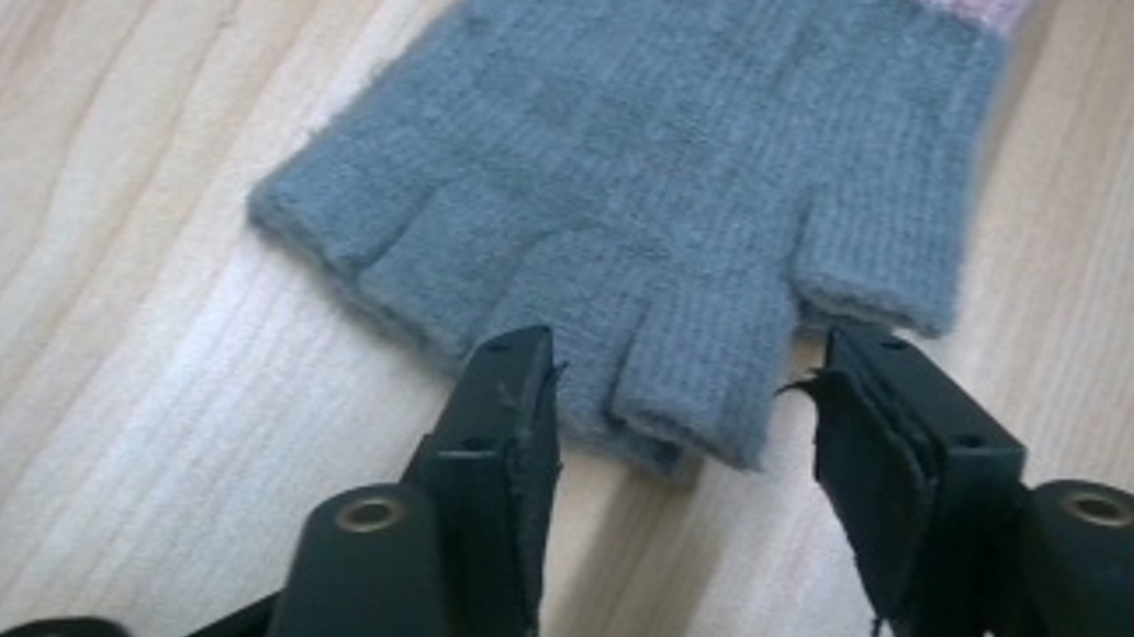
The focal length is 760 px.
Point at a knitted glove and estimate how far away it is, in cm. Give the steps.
Pixel: (642, 162)
Edge pixels: (267, 227), (960, 227)
Size in pixels = 960 - 267 = 693 px
Actual size ≈ 13.0 cm
Depth = focal length × actual size / size in pixels = 760 × 13.0 / 693 = 14.3 cm
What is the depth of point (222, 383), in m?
0.131
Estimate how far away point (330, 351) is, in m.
0.135
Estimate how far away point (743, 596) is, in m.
0.130
